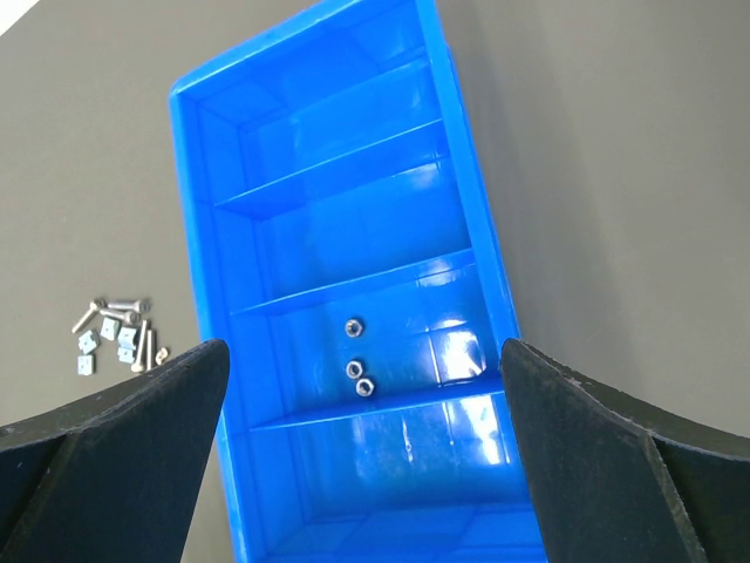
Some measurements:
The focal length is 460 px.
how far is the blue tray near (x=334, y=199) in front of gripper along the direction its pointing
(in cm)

20.5 centimetres

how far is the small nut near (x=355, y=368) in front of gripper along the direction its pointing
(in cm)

9.6 centimetres

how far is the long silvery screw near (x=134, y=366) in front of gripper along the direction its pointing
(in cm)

14.0 centimetres

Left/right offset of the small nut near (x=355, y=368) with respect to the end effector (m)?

left by 0.011 metres

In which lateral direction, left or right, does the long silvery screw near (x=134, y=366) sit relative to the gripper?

left

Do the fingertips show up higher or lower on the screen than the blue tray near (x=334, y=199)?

lower

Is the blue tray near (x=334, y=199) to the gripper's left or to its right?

left

